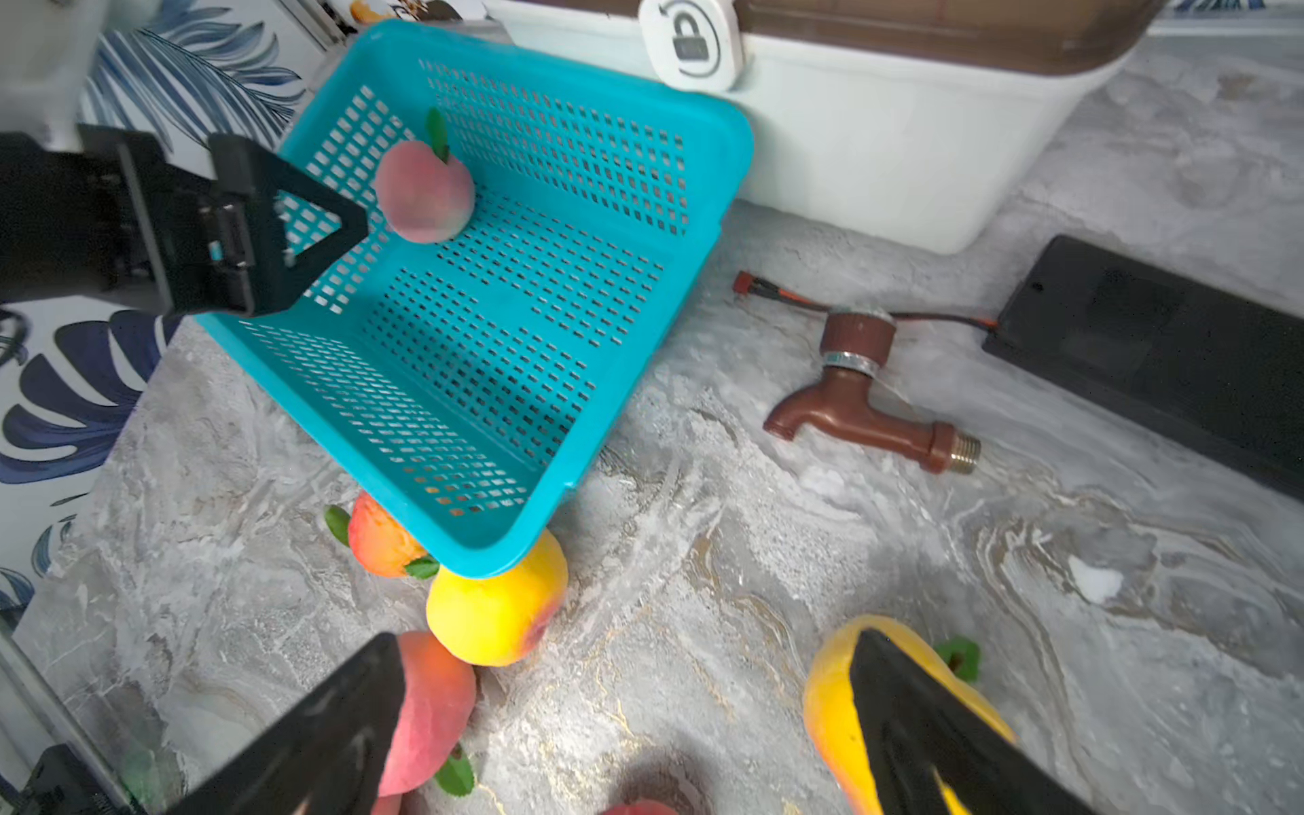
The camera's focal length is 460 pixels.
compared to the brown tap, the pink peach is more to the left in this shot.
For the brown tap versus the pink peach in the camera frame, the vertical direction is down.
